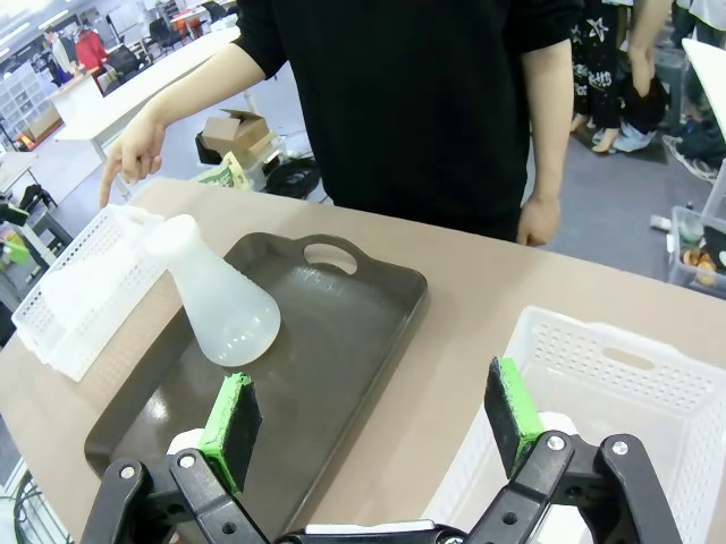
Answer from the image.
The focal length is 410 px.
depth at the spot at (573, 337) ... 332 millimeters.
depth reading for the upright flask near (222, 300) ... 400 millimeters.
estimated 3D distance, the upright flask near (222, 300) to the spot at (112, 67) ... 5419 millimeters.
